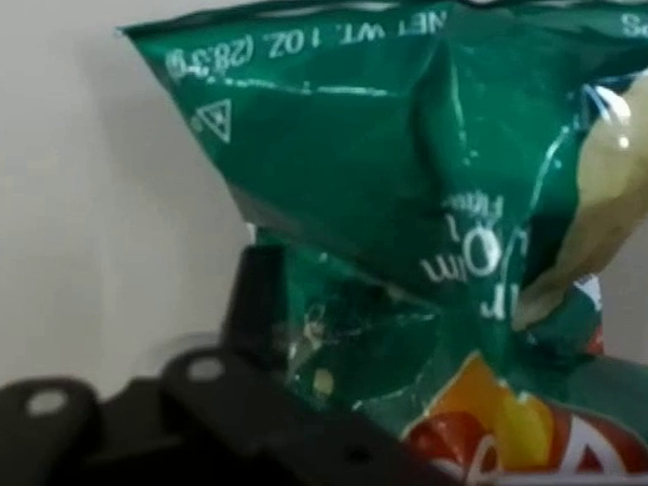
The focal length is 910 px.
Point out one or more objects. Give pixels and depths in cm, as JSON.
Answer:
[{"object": "packet", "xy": [406, 123], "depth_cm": 15.8}]

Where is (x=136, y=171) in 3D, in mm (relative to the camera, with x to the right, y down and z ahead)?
(-43, -17, 212)

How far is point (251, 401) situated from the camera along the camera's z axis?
0.366ft

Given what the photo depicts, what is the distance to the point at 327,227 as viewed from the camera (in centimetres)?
17.3

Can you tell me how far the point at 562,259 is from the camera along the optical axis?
6.25 inches

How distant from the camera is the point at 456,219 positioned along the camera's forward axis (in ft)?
0.501

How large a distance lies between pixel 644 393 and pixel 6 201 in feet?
0.484

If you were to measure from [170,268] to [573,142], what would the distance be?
11.1 cm

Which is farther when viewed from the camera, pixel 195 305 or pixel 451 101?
pixel 195 305

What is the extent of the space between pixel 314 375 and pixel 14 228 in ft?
0.279

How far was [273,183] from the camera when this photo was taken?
17.3 centimetres

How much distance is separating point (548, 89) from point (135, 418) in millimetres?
84

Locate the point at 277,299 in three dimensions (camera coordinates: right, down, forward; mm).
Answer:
(-7, 9, 142)

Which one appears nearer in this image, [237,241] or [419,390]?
[419,390]

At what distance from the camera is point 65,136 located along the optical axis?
20.8 cm

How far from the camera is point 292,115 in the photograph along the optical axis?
0.167m

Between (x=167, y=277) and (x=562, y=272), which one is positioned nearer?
(x=562, y=272)

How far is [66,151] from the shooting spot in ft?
0.689
